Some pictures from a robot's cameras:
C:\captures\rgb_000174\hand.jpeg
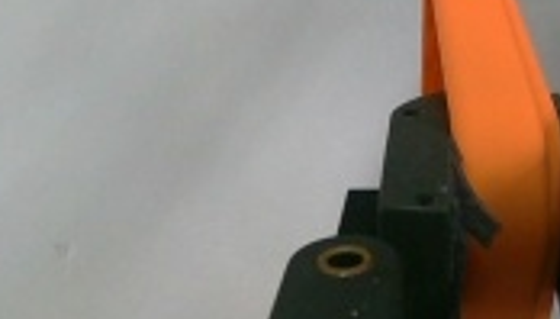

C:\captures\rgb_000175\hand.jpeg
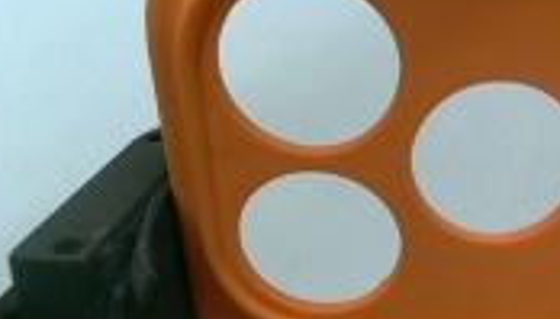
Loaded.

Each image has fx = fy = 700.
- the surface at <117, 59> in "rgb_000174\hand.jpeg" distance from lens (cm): 30
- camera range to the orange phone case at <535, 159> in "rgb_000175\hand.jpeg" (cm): 25
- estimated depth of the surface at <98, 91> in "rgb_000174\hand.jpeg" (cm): 29
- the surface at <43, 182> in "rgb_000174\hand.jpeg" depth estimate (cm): 27
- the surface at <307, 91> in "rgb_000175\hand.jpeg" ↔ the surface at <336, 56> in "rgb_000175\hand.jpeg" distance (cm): 2
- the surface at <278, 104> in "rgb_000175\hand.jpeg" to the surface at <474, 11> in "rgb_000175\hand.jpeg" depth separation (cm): 22
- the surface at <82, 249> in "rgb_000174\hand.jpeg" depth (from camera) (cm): 25
